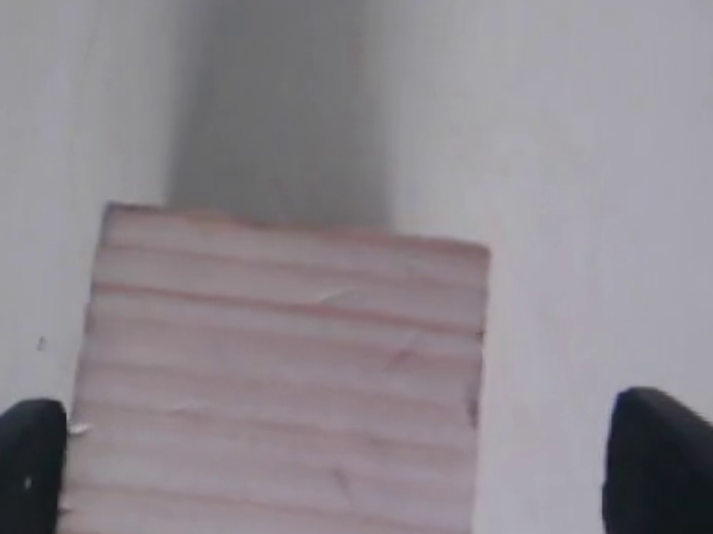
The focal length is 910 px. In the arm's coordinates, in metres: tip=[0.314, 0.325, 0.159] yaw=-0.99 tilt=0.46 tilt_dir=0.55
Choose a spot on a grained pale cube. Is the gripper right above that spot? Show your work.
Grained pale cube: pixel (272, 455)
Going straight down, the gripper lands at: (341, 464)
Offset right in the image ≈ -0.009 m
Offset up in the image ≈ 0.003 m
Image right, in the arm's axes = (cos(yaw), sin(yaw)) = (cos(-0.99), sin(-0.99)) = (0.549, -0.836)
Image up, in the arm's axes = (-sin(yaw), cos(yaw)) = (0.836, 0.549)
Move = offset right * image right + offset up * image up = -0.009 * (0.549, -0.836) + 0.003 * (0.836, 0.549) = (-0.002, 0.009) m
Target = tip + move = (0.314, 0.325) + (-0.002, 0.009) = (0.312, 0.334) m
Distance to move = sqrt((-0.002)^2 + 0.009^2) = 0.009 m
Lined up (within 0.02 m)? 0.009 < 0.02, so yes
